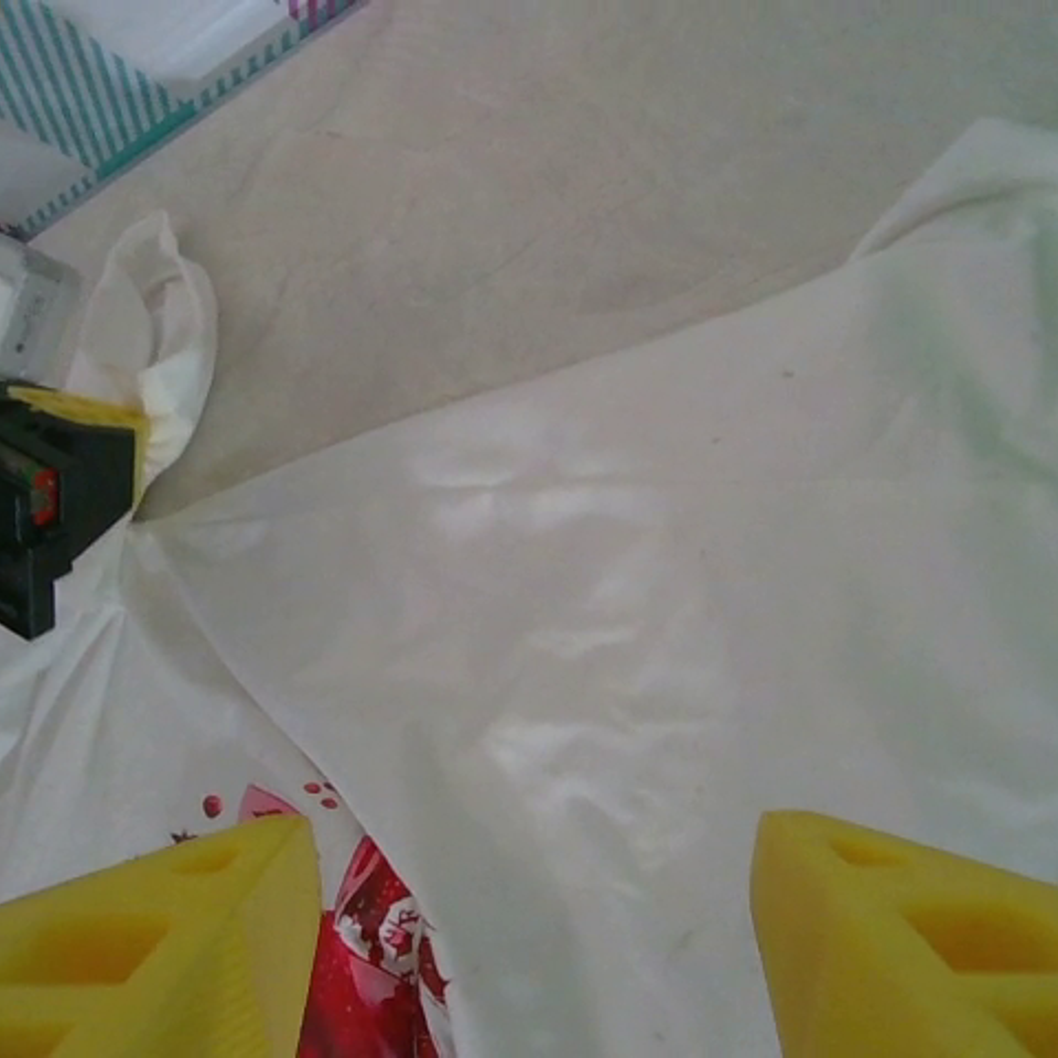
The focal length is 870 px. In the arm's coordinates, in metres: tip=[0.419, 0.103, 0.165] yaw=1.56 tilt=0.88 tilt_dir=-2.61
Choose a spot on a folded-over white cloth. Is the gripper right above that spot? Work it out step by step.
Folded-over white cloth: at (706, 598)
Going straight down, the gripper lands at: (847, 800)
Gap right in the picture ≈ -0.034 m
Gap up in the picture ≈ 0.055 m
Picture right, in the arm's axes = (cos(yaw), sin(yaw)) = (cos(1.56), sin(1.56)) = (0.011, 1.000)
Picture up, in the arm's axes = (-sin(yaw), cos(yaw)) = (-1.000, 0.011)
Move = gap right * picture right + gap up * picture up = -0.034 * (0.011, 1.000) + 0.055 * (-1.000, 0.011) = (-0.055, -0.033) m
Target = tip + move = (0.419, 0.103) + (-0.055, -0.033) = (0.364, 0.070) m
Length of the move = sqrt((-0.055)^2 + (-0.033)^2) = 0.064 m
Lined up (within 0.02 m)? 0.064 >= 0.02, so no
